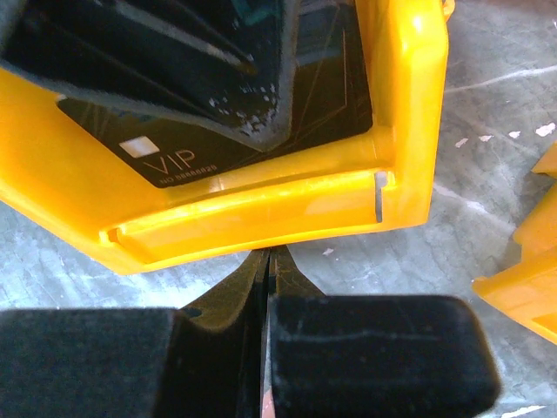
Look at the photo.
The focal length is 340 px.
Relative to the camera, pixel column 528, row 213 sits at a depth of 13.4 cm.
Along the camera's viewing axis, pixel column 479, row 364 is 3.0 cm out.
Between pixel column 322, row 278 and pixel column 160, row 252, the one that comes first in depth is pixel column 160, row 252.
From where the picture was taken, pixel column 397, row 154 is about 9.2 cm away.
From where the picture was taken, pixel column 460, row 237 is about 14.0 cm away.
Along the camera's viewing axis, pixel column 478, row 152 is 13.7 cm out.
